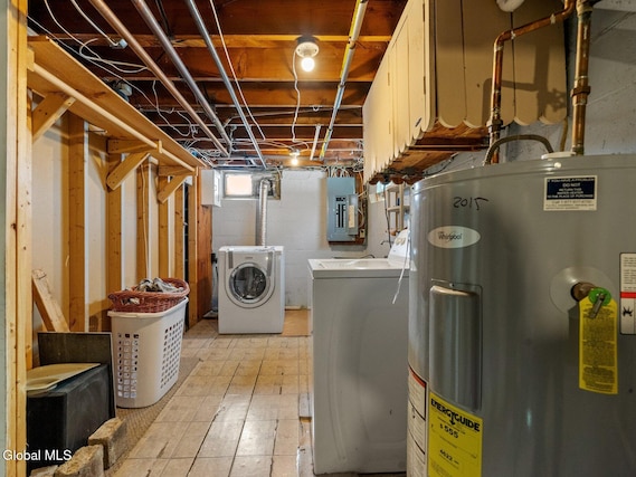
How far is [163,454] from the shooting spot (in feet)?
5.74

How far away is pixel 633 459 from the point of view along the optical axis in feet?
1.83

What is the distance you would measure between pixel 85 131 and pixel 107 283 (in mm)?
1142

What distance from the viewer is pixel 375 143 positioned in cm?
219

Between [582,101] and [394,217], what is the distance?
229 centimetres

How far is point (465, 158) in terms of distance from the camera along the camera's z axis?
1818 millimetres

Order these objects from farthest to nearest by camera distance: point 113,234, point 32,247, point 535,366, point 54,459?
point 113,234 → point 32,247 → point 54,459 → point 535,366

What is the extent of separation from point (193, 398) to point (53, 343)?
947mm

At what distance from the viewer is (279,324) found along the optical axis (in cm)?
381

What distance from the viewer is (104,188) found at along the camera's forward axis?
99.8 inches

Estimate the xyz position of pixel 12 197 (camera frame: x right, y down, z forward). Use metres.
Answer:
(-1.09, -0.15, 1.18)

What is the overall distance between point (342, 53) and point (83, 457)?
8.53 feet

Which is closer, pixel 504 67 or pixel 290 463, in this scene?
pixel 504 67

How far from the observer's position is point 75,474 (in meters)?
1.37

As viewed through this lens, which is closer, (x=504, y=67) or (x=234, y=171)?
(x=504, y=67)

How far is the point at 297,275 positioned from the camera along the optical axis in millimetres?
4861

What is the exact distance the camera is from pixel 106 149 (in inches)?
99.9

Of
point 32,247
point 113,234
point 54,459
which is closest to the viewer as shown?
point 54,459

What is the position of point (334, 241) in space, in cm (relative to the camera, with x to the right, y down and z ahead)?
(24, 5, 483)

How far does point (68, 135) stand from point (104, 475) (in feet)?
6.51

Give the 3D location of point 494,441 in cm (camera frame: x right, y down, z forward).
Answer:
(33, 39, 63)

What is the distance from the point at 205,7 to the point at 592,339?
2.09m

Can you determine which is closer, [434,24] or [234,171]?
[434,24]
